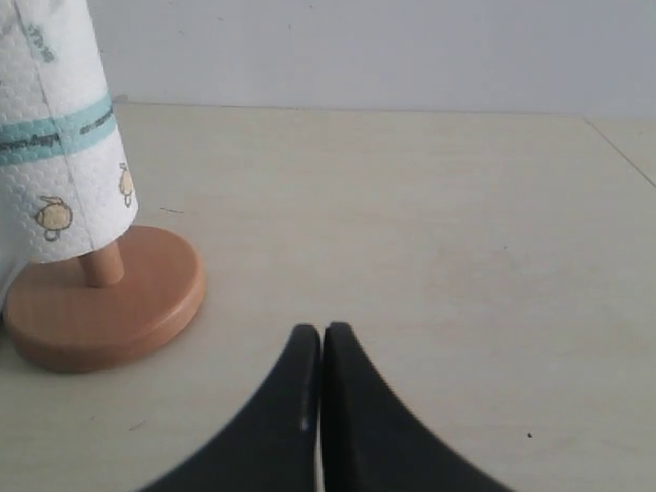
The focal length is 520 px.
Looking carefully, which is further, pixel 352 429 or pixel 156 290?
pixel 156 290

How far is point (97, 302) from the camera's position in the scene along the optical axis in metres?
0.34

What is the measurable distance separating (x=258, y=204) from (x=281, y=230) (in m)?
0.05

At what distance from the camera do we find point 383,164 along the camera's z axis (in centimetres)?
55.1

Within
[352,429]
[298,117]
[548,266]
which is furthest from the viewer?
[298,117]

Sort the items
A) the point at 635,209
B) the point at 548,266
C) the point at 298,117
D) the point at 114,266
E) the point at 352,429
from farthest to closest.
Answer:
the point at 298,117
the point at 635,209
the point at 548,266
the point at 114,266
the point at 352,429

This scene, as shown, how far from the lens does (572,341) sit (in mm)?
359

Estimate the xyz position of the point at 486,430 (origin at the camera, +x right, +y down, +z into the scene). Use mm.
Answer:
(89, 103, 302)

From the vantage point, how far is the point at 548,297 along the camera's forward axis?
39.3 cm

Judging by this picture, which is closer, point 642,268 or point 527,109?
point 642,268

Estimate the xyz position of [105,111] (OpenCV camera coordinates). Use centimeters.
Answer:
(-11.3, -6.9, 26.6)

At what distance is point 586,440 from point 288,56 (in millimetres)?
501

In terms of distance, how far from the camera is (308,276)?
40.2 centimetres

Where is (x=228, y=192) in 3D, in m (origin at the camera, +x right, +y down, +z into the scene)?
(-0.095, -0.050, 0.493)

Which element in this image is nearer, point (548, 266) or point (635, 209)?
point (548, 266)

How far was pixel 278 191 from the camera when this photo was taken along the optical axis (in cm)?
49.8

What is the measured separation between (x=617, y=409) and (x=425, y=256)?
0.550ft

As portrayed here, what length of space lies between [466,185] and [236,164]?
0.770ft

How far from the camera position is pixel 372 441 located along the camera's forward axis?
0.07 metres

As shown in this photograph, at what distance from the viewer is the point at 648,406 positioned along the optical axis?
12.56 inches

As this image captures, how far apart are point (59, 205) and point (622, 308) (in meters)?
0.38

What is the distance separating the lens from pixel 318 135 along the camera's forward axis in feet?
1.97

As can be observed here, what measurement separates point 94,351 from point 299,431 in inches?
10.82
